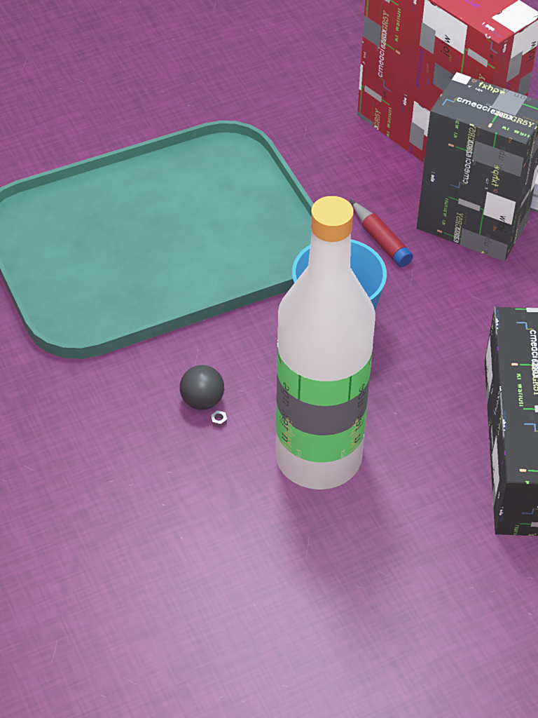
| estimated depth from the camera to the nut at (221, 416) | 4.6 ft |
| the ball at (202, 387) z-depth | 4.5 ft |
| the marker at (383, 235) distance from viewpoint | 4.9 ft |
